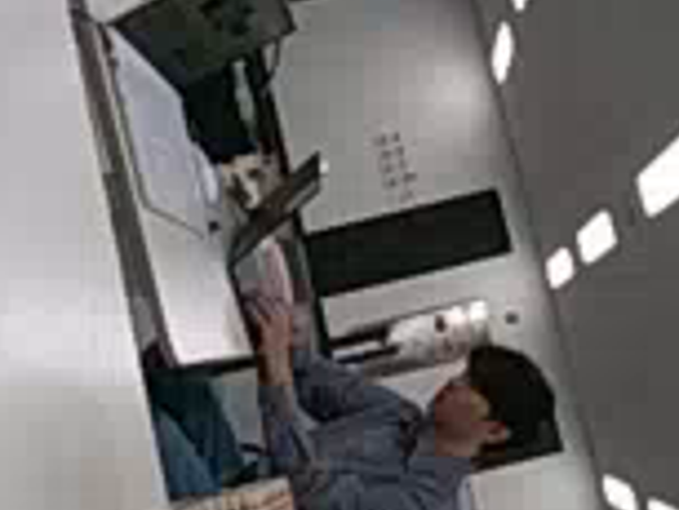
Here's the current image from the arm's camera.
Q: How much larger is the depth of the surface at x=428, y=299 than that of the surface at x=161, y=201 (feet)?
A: 23.9 feet
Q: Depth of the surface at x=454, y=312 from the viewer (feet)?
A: 27.7 feet
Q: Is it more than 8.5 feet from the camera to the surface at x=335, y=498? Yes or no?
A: no
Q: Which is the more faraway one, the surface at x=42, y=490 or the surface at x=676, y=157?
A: the surface at x=676, y=157
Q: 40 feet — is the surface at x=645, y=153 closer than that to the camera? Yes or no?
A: yes
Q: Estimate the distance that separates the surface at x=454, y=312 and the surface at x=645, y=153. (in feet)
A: 10.9 feet
